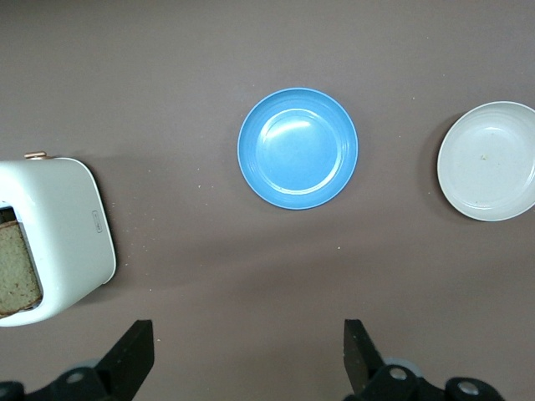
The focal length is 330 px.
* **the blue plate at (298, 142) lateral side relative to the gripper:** right
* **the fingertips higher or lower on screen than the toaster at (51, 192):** lower
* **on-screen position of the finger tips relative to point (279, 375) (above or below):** above
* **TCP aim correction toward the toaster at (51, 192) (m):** left by 0.29 and up by 0.05
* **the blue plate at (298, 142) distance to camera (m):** 0.55
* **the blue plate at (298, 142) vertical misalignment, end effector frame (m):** up by 0.13
